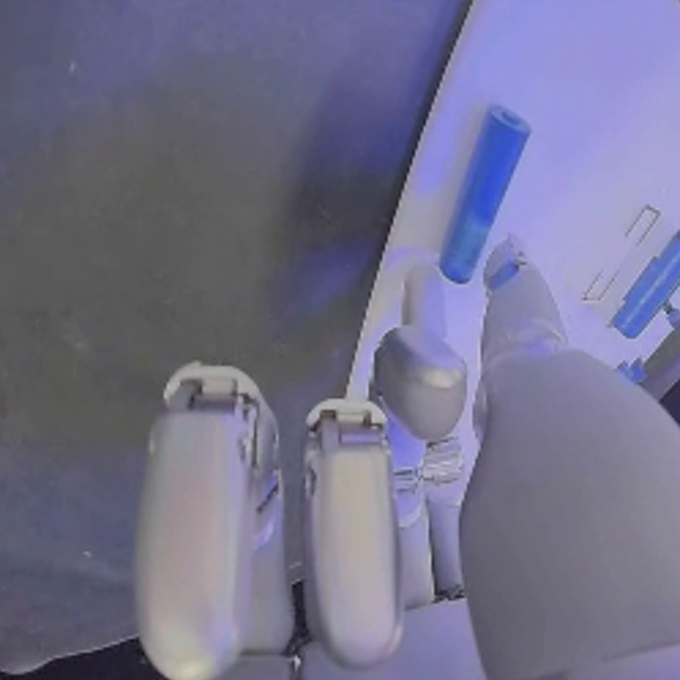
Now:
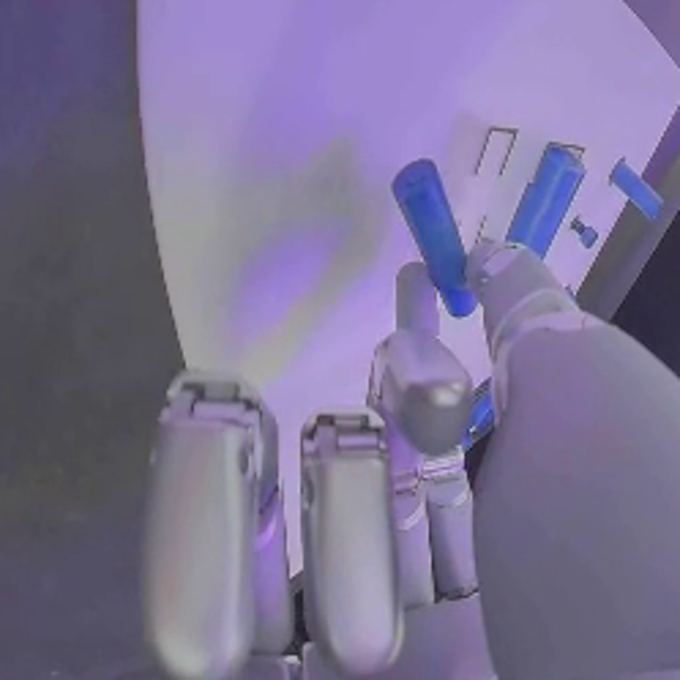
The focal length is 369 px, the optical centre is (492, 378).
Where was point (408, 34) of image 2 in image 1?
[616, 115]
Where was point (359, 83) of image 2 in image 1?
[578, 138]
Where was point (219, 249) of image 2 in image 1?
[446, 219]
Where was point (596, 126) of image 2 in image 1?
out of view
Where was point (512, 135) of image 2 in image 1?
[655, 215]
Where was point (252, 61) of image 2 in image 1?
[527, 90]
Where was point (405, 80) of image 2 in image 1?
[604, 148]
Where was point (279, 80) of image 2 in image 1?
[537, 113]
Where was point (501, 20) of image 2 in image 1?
[669, 125]
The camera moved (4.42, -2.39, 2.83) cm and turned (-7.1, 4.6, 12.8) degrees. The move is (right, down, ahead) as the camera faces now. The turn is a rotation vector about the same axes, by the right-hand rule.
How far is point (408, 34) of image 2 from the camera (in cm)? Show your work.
Same point in image 1: (616, 115)
Lens distortion: too large to triangulate
Depth by eye ≈ 9.3 cm
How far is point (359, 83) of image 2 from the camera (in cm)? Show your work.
Same point in image 1: (578, 138)
Lens distortion: too large to triangulate
Depth by eye ≈ 9.3 cm
